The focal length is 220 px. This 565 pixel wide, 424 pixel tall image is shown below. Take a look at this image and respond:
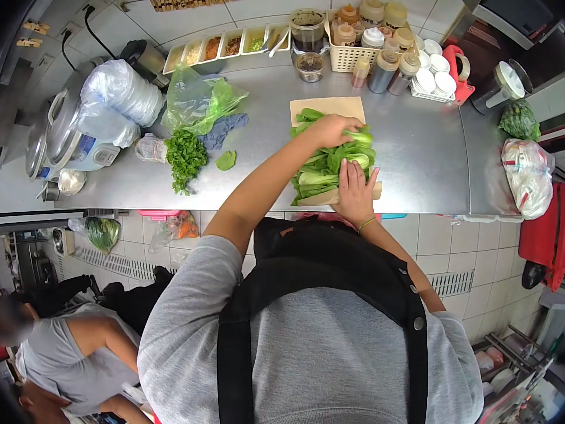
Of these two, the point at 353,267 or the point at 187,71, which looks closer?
the point at 353,267

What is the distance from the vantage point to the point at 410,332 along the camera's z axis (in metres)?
0.171

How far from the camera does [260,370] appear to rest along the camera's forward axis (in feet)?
0.448

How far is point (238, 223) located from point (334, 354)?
0.236 meters

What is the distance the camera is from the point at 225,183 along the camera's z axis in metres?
0.603

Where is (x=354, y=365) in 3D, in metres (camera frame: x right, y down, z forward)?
(0.059, 0.130, 0.142)

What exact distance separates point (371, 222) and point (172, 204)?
589mm

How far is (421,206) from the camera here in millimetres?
524

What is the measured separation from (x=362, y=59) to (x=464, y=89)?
1.143ft

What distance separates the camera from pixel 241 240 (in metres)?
0.331

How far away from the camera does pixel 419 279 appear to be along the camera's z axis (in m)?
0.342

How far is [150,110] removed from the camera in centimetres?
56.0

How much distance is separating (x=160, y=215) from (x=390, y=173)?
3.170 feet

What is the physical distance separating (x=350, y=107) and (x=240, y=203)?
0.429m

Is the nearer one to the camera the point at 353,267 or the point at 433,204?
the point at 353,267

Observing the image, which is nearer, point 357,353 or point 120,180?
point 357,353

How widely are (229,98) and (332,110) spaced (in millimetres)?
291

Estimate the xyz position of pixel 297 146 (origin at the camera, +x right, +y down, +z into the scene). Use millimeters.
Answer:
(28, -123, 395)

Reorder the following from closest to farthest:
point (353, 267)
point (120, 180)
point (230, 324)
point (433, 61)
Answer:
point (230, 324), point (353, 267), point (433, 61), point (120, 180)

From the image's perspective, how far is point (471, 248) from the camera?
1171 mm

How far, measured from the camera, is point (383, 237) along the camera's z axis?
429 mm

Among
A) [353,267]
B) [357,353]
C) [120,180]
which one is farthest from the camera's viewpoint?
[120,180]

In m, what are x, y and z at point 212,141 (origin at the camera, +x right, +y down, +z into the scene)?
(-0.206, -0.208, 0.593)
